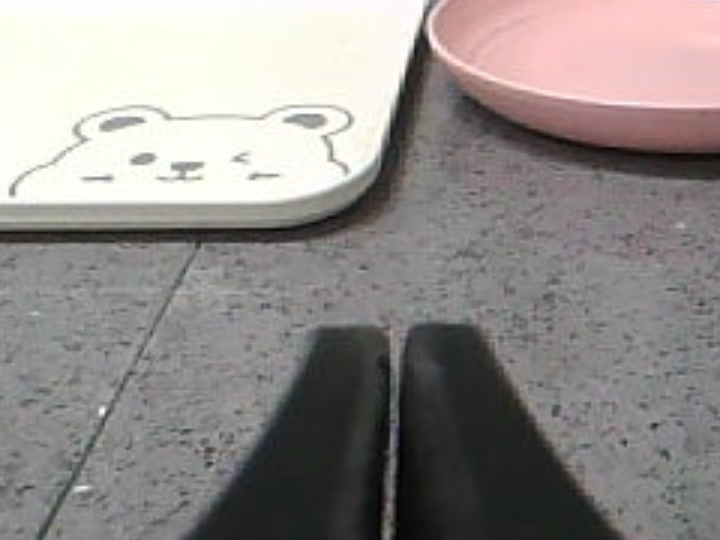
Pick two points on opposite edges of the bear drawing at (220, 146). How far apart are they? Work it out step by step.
True span ≈ 9.7 cm
Edges: (59, 155), (332, 141)
Span in pixels = √((332 − 59)² + (155 − 141)²) = 273 px
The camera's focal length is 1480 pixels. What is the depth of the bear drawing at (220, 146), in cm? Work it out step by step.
Depth = focal length × true span / span in pixels = 1480 × 9.7 / 273 = 52.6 cm
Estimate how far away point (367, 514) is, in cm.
8.8
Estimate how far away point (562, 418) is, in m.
0.364
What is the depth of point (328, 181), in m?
0.465
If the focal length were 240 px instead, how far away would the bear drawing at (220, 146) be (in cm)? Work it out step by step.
Depth = focal length × true span / span in pixels = 240 × 9.7 / 273 = 8.5 cm
